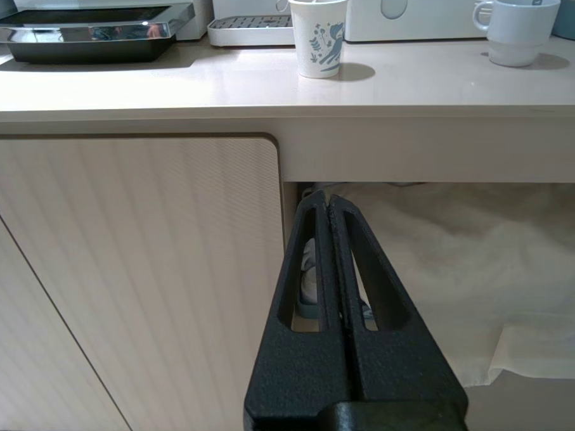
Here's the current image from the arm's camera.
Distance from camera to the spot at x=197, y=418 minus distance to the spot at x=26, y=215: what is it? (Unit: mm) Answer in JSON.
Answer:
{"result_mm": 340}
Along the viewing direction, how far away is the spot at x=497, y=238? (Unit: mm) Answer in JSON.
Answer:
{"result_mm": 720}
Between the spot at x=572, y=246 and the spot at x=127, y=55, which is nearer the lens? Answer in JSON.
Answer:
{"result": "spot at x=127, y=55"}
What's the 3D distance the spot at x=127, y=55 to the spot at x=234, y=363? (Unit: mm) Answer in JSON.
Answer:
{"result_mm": 555}
